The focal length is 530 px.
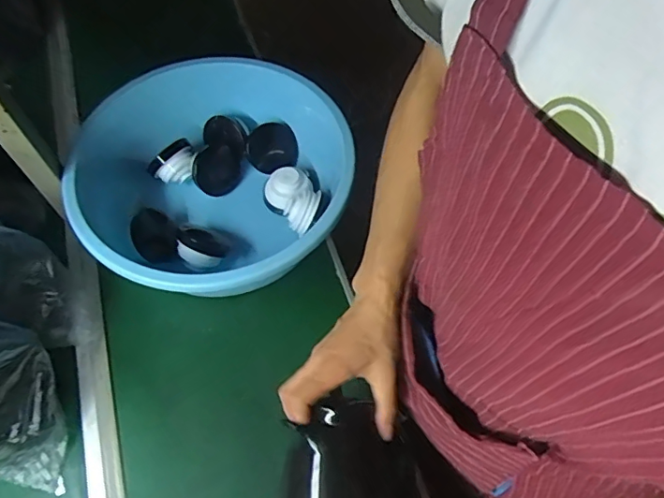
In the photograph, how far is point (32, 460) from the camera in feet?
1.965

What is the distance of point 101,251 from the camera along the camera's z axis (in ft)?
1.968

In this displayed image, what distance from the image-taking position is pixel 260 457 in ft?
2.091

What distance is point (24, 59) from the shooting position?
924mm

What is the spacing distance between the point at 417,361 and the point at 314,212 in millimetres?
274

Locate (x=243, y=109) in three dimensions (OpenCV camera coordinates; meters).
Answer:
(-0.133, -0.211, 0.790)

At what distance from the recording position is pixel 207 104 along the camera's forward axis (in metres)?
0.768

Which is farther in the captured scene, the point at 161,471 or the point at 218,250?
the point at 218,250

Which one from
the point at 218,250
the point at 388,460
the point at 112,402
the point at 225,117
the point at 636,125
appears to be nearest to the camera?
the point at 636,125

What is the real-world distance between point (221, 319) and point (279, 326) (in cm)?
7.8

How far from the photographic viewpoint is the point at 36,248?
61.2 cm

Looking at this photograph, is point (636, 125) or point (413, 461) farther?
point (413, 461)

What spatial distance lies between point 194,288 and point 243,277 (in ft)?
0.182

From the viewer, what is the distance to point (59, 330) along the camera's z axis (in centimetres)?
66.1

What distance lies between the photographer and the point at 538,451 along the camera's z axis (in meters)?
0.427

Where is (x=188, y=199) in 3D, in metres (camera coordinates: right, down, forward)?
(-0.213, -0.073, 0.772)

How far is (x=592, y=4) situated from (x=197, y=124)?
25.70 inches

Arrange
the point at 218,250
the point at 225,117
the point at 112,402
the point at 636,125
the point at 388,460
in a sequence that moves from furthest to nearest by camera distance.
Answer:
the point at 225,117 → the point at 218,250 → the point at 112,402 → the point at 388,460 → the point at 636,125

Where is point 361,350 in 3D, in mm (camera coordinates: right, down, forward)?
(27, 96, 498)

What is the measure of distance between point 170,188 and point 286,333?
27.4 centimetres

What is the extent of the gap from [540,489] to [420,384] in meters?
0.141

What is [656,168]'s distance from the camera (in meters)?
0.213
